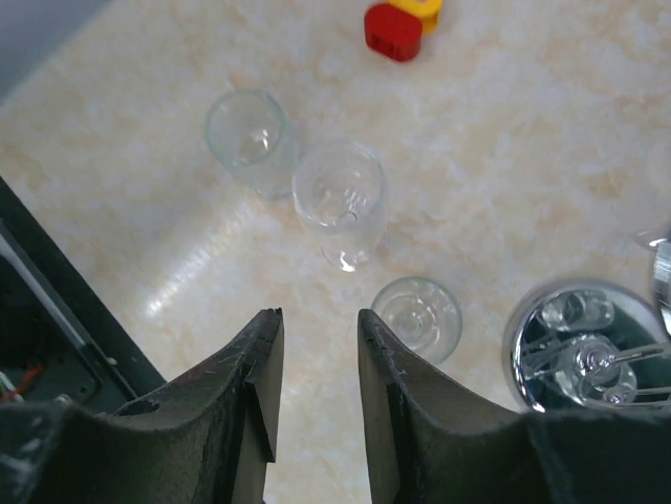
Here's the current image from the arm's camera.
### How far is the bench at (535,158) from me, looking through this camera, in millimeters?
454

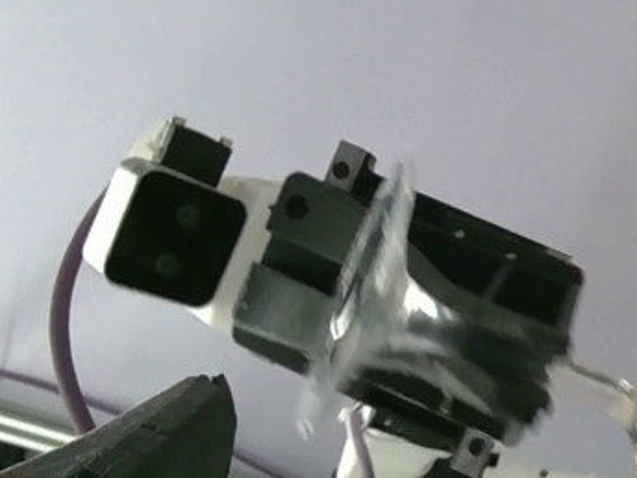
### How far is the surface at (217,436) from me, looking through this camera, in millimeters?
143

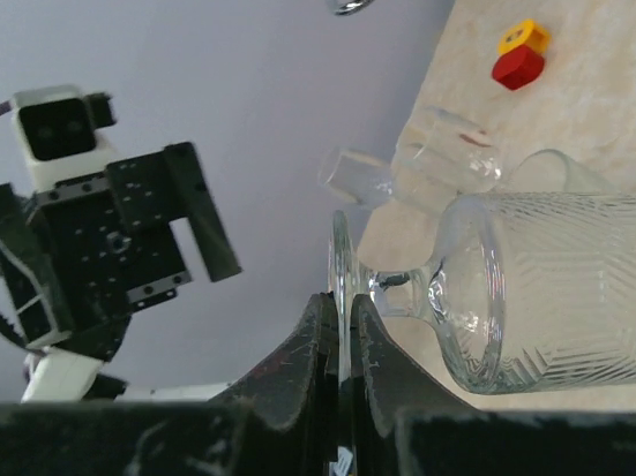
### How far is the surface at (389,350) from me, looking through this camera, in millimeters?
96

